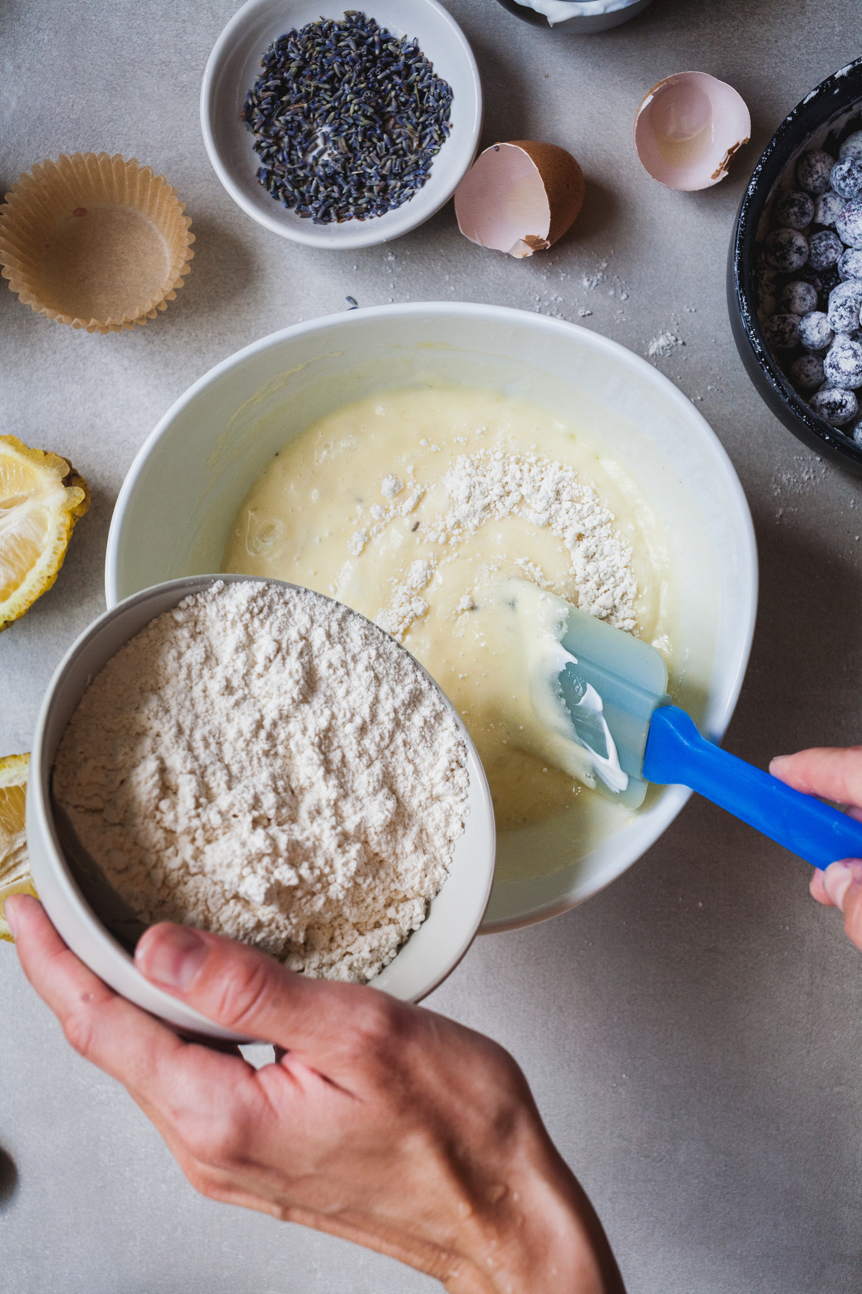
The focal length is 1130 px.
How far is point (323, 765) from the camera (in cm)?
30.9
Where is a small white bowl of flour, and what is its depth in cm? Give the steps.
Location: (256, 789)
Edges: (39, 720), (493, 871)
Size in the image = sqrt((493 - 39)^2 + (871 - 720)^2) = 478 px
Real size ≈ 13.0 cm
Depth = focal length * real size / size in the image = 1130 * 13.0 / 478 = 30.7 cm
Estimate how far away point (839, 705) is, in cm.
43.7
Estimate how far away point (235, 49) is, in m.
0.432
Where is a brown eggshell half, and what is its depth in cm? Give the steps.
Location: (519, 197)
Edges: (458, 224), (581, 169)
Size in the image = sqrt((581 - 458)^2 + (224 - 169)^2) = 135 px
Real size ≈ 5.1 cm
Depth = focal length * real size / size in the image = 1130 * 5.1 / 135 = 42.7 cm
